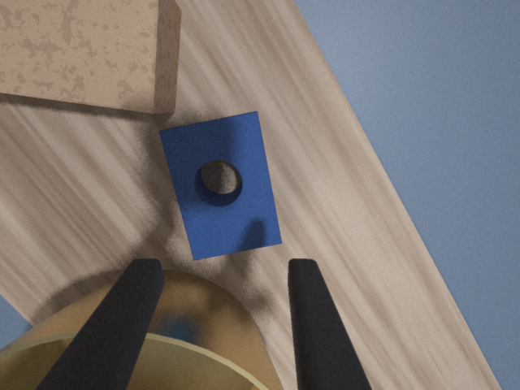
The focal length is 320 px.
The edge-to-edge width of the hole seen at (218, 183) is 21 millimeters.
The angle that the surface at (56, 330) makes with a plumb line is 8 degrees.
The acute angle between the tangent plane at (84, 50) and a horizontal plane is 0 degrees.
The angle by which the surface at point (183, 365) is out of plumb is 90 degrees.
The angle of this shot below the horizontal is 75 degrees.
